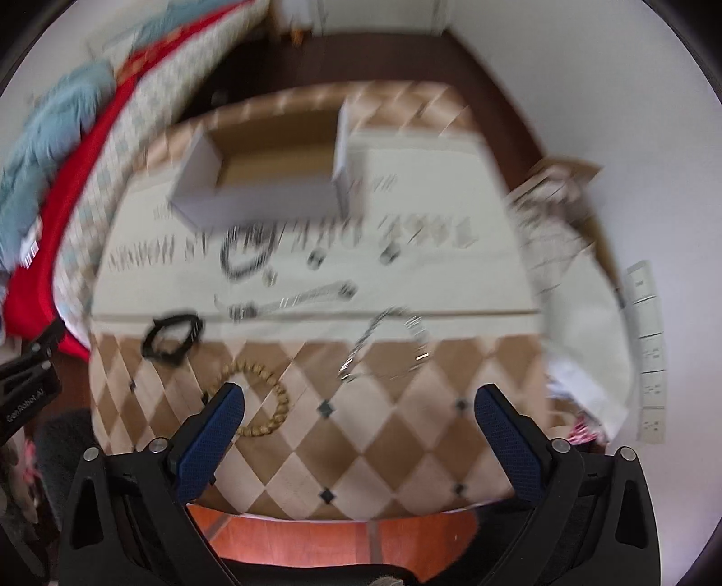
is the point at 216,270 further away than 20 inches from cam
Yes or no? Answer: No.
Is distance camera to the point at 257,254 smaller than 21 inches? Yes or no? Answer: Yes.
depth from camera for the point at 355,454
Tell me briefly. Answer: Somewhere near 8.6 inches.
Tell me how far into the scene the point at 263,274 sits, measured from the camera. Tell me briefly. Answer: Roughly 10.3 inches from the viewpoint.
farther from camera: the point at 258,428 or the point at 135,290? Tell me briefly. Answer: I think the point at 135,290.
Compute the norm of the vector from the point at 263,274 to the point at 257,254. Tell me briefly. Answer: 1.0 inches
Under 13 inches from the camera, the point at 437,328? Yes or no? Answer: Yes.
